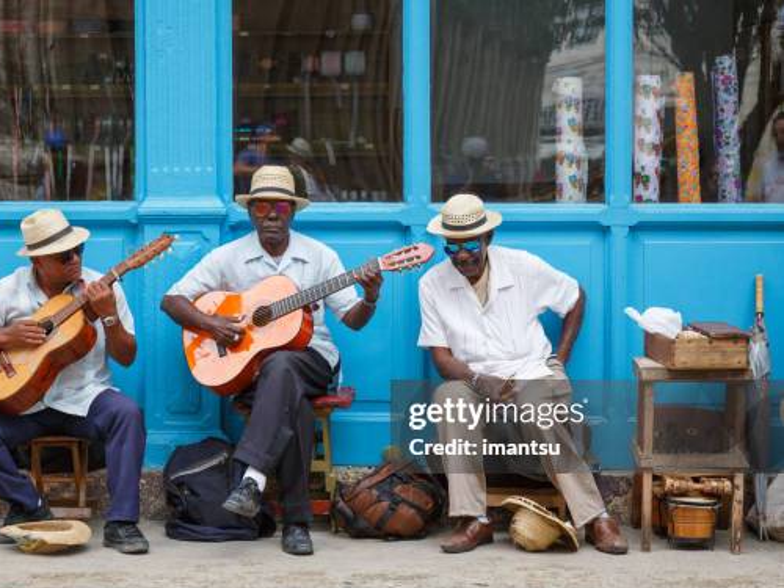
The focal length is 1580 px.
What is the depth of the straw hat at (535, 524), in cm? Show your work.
Edge pixels: (501, 503), (577, 550)
Actual size ≈ 34.4 cm
Apparent size = √((577 − 501)² + (550 − 503)²) = 89 px
Depth = focal length × actual size / apparent size = 1580 × 34.4 / 89 = 610.7 cm
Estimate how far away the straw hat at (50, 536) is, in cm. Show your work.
Edge pixels: (5, 538), (91, 529)
Actual size ≈ 33.3 cm
Apparent size = √((91 − 5)² + (538 − 529)²) = 86 px
Depth = focal length × actual size / apparent size = 1580 × 33.3 / 86 = 611.8 cm
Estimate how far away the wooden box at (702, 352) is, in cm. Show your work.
Edge pixels: (643, 350), (748, 352)
Actual size ≈ 40.4 cm
Apparent size = √((748 − 643)² + (352 − 350)²) = 105 px
Depth = focal length × actual size / apparent size = 1580 × 40.4 / 105 = 607.9 cm
